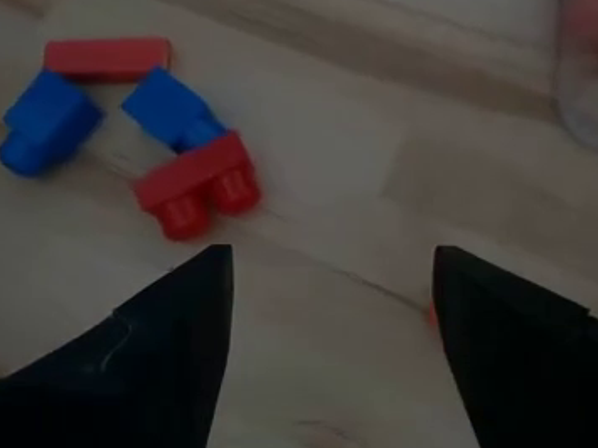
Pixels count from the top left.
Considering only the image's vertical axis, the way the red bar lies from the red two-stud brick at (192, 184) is up.
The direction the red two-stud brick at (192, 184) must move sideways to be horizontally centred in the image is right.
